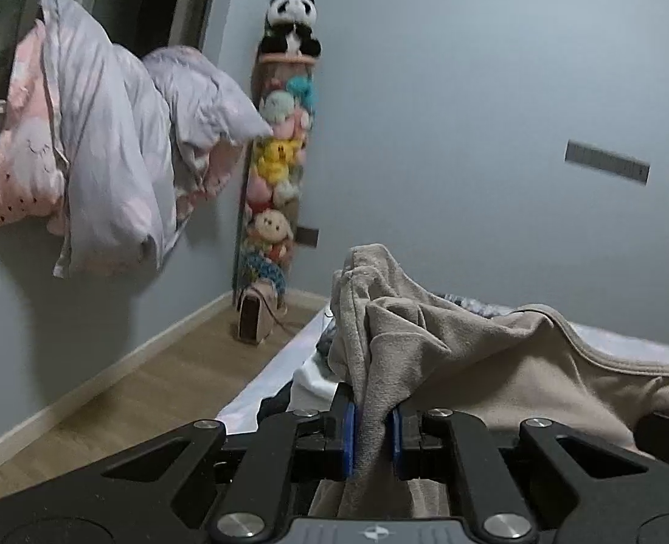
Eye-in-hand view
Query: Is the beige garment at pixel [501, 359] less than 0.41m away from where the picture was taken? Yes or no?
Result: Yes.
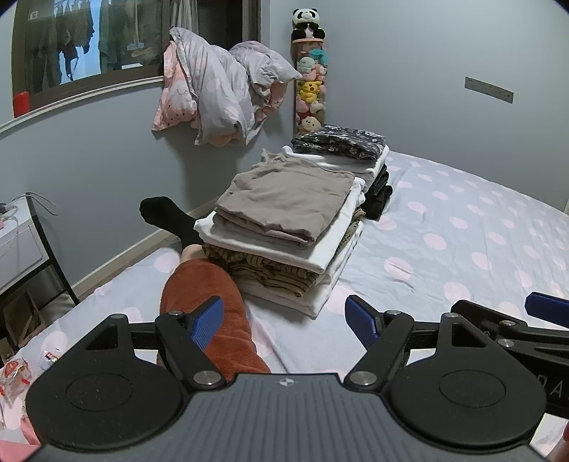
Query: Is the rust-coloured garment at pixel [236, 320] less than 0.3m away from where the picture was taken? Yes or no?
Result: No.
